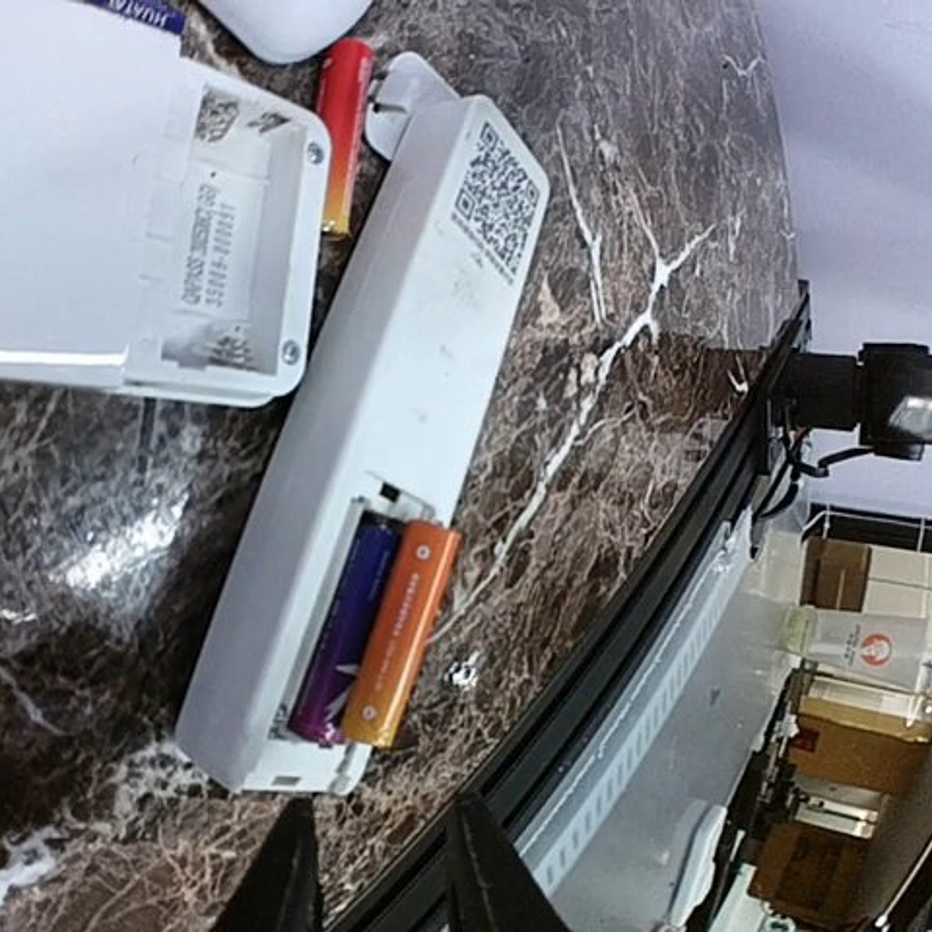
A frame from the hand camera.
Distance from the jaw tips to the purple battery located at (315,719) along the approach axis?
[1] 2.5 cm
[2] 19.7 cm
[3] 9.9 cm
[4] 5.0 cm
1

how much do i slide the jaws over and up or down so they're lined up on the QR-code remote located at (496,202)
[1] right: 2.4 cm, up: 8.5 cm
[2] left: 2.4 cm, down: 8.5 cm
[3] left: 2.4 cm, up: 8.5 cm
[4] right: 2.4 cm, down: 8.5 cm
1

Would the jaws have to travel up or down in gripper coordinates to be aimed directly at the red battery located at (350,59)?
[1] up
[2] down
1

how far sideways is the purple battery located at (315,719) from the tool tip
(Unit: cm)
Left: 1.3 cm

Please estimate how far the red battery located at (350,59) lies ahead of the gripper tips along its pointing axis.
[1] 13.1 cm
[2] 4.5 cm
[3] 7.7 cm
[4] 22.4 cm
3

